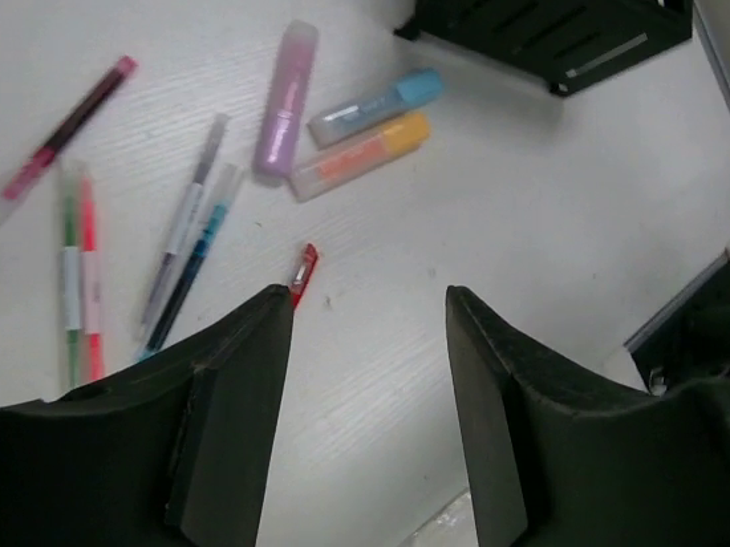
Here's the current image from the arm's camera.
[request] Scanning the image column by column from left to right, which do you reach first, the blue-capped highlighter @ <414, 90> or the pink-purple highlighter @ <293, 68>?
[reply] The pink-purple highlighter.
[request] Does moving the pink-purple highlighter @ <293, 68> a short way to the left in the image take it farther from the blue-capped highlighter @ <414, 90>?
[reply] Yes.
